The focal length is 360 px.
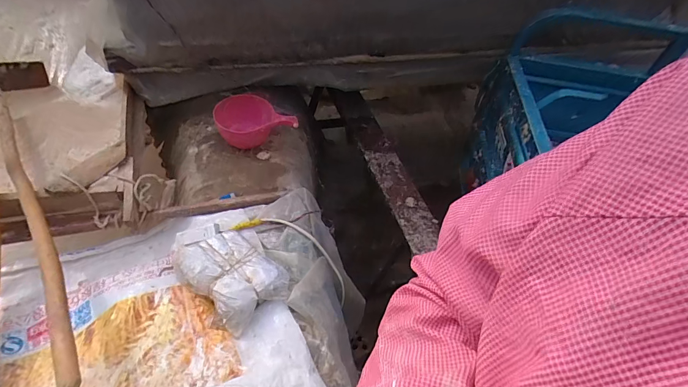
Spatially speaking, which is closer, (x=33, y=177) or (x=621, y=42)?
(x=33, y=177)

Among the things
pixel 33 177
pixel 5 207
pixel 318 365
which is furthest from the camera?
pixel 33 177

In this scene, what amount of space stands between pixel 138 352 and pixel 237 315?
0.171 m

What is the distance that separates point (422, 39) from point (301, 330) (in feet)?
3.289

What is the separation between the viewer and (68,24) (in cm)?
154.5

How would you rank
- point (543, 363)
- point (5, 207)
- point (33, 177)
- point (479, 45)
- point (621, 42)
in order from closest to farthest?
point (543, 363)
point (5, 207)
point (33, 177)
point (479, 45)
point (621, 42)

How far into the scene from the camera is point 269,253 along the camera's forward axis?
80.0cm

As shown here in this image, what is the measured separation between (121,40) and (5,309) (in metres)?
0.724

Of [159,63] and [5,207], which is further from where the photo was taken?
[159,63]

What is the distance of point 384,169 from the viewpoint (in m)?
1.308

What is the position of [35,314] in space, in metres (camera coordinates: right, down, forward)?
(-0.585, 0.229, 0.691)

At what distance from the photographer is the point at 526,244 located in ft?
0.647

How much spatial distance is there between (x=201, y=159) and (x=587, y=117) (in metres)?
1.381

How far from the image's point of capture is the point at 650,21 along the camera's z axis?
1.401 m

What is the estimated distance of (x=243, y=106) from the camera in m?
1.051

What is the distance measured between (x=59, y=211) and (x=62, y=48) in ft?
3.428

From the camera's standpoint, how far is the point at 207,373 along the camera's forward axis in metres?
0.624

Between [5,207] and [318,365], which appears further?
[5,207]

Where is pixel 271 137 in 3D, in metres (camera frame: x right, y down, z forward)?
(-0.214, -0.165, 1.075)

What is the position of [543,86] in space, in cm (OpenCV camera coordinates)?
(70.6, -37.7, 128.8)

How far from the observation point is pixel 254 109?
3.503 ft

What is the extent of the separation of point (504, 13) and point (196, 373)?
134.8 centimetres

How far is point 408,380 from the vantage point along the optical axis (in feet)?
0.752
